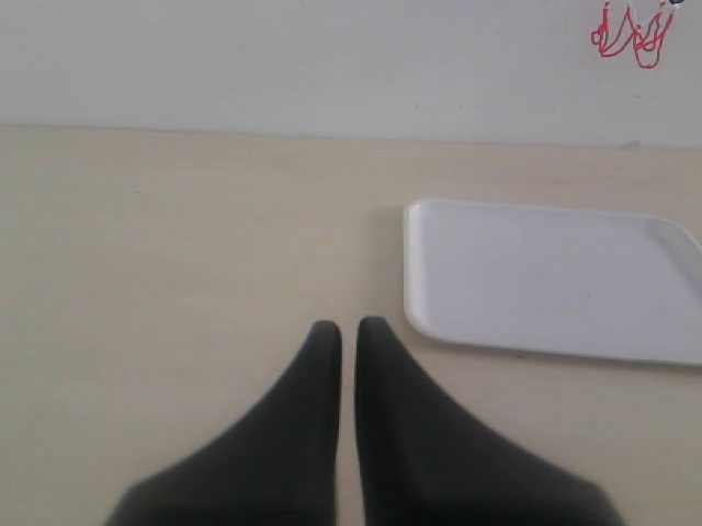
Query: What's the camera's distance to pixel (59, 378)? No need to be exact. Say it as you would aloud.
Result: thirty-five centimetres
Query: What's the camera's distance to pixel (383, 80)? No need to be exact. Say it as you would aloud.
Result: sixty-four centimetres
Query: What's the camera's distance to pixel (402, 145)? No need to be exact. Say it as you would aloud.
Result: sixty-eight centimetres
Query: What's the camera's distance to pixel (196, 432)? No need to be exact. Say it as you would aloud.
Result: thirty-two centimetres
